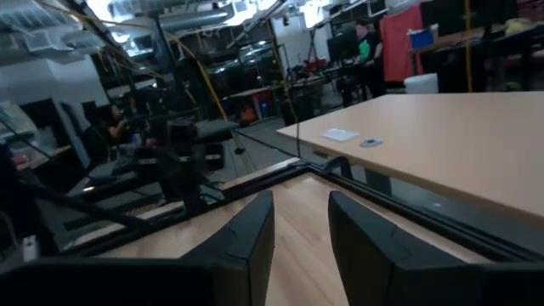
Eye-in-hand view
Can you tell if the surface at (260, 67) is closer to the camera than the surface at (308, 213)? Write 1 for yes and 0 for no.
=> 0
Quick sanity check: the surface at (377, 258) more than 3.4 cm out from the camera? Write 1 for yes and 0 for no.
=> 1
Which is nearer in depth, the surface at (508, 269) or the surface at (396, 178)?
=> the surface at (508, 269)
